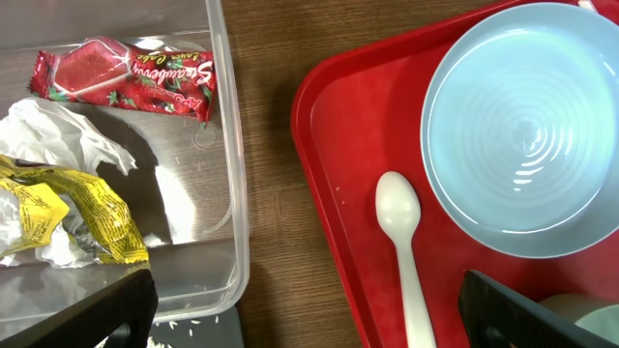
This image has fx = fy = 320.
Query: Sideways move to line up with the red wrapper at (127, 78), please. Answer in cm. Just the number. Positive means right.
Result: -12.1
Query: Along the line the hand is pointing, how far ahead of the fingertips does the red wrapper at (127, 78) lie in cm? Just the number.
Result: 14.3
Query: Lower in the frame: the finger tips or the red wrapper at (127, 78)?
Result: the finger tips
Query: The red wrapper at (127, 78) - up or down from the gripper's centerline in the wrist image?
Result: up
